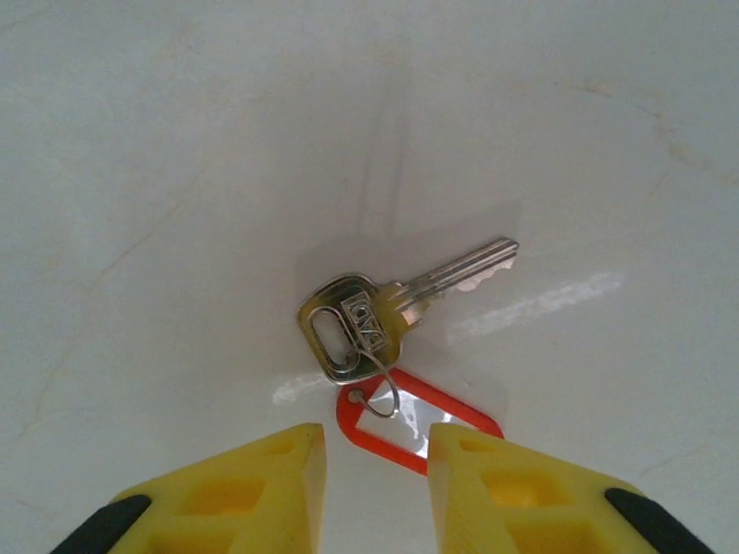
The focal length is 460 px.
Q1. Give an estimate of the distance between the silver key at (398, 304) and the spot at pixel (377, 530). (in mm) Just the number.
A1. 70

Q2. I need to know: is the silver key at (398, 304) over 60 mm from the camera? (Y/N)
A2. Y

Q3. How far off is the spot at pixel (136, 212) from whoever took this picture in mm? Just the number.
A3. 96

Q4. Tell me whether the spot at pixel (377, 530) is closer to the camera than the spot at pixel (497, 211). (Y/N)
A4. N

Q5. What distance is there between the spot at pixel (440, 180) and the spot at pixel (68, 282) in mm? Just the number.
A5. 85

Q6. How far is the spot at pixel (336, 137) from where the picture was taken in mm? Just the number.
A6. 95

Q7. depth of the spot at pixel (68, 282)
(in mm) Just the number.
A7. 99

